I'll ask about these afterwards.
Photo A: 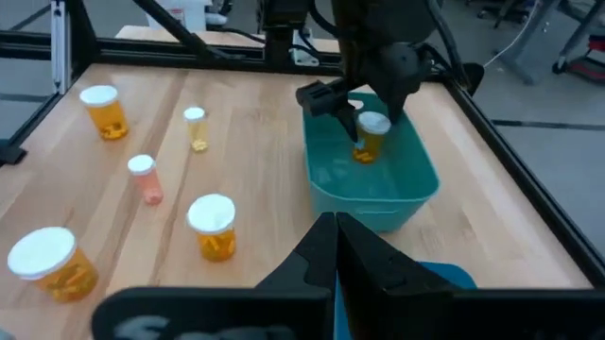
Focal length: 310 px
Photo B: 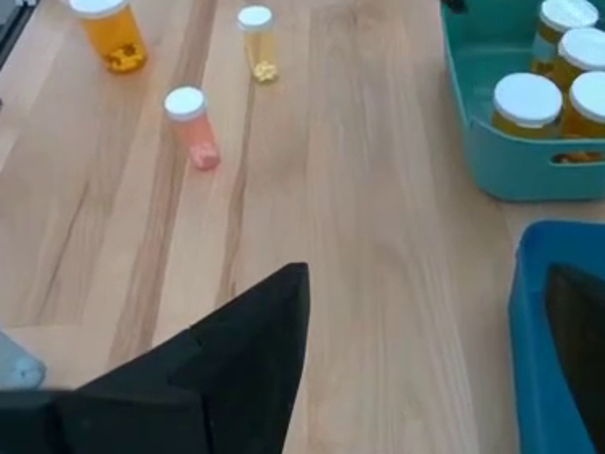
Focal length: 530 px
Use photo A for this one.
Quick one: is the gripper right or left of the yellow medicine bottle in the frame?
right

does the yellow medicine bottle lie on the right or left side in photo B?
right

